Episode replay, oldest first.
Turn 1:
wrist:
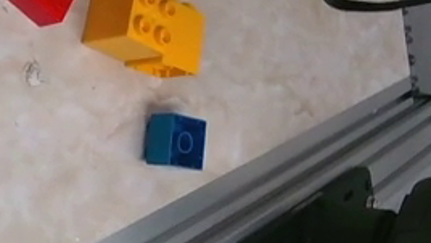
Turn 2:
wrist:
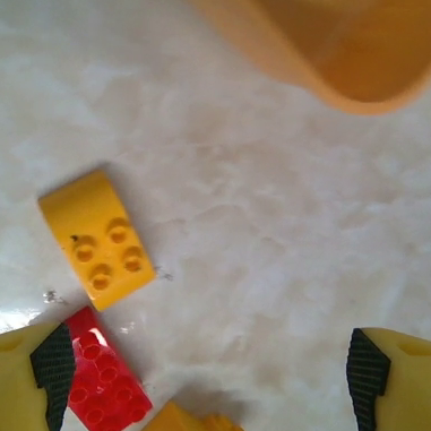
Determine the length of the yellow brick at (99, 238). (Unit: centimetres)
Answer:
6
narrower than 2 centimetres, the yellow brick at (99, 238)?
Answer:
nope
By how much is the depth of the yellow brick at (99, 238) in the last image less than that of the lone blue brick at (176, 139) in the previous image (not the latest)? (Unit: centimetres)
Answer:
19
